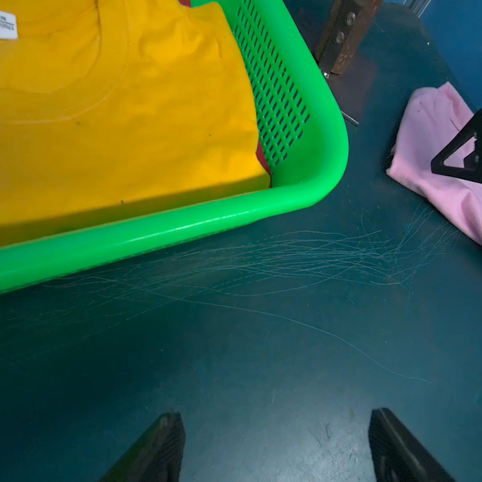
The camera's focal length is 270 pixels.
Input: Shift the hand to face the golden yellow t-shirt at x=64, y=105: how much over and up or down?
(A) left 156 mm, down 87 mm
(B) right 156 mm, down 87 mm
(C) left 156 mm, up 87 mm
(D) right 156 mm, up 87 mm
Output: C
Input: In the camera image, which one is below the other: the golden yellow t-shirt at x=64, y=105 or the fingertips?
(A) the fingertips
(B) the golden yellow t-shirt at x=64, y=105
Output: A
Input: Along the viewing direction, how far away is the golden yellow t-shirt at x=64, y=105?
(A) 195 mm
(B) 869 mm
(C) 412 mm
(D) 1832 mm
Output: A
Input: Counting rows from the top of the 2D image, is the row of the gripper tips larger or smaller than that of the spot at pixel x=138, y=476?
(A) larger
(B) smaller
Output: B
